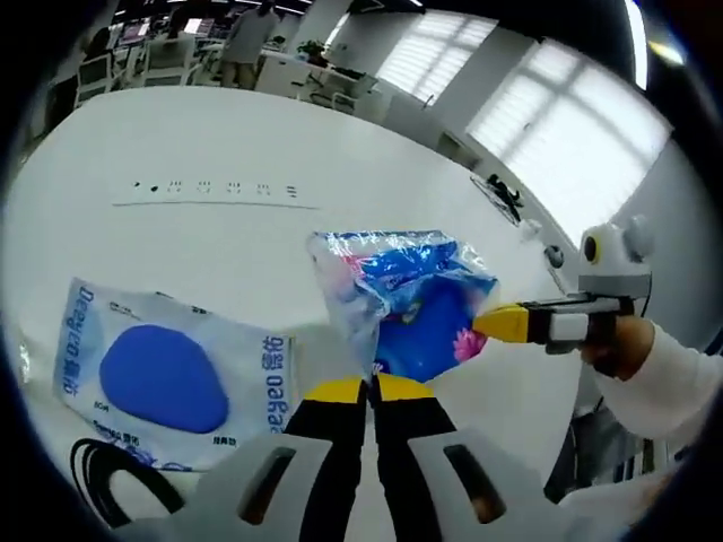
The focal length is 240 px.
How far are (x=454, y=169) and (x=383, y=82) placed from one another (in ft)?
11.091

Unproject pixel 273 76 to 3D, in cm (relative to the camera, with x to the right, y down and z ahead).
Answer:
(-108.4, -219.1, 188.0)

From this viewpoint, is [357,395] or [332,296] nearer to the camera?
[357,395]

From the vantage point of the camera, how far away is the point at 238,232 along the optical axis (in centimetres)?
23.1

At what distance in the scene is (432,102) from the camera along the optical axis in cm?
250.6

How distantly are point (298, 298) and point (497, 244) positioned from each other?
24.93 inches

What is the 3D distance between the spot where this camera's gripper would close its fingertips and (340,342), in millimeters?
95

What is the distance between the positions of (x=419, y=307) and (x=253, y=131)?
46.2cm

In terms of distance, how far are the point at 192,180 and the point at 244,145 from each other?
143 mm

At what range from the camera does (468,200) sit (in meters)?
0.779

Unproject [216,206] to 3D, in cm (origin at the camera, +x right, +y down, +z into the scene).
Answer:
(-18.1, -7.5, 23.4)

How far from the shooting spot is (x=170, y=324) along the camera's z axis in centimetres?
13.0

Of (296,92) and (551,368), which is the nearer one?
(551,368)

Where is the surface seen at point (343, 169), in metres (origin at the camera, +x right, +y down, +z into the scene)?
(-0.050, -0.195, 0.438)

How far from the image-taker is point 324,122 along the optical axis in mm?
591

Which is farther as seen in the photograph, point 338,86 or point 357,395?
point 338,86

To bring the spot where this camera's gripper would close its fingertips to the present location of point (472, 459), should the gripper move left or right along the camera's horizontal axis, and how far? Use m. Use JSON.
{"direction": "right", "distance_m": 0.031}

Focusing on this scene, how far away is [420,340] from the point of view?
147 mm

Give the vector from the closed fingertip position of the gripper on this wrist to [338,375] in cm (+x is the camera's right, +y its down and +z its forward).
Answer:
(-2.5, 4.2, 6.8)

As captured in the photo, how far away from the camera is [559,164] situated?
1.482m

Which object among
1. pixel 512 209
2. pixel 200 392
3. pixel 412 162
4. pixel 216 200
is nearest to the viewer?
pixel 200 392

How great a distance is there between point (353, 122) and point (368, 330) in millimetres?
826

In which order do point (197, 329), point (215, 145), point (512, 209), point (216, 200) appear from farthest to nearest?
point (512, 209), point (215, 145), point (216, 200), point (197, 329)

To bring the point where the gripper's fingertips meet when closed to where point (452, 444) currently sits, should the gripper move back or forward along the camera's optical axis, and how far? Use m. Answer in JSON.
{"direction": "back", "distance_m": 0.072}

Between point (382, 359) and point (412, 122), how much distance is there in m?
1.645

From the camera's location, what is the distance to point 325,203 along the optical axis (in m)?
0.338

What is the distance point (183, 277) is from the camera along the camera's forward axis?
0.552 feet
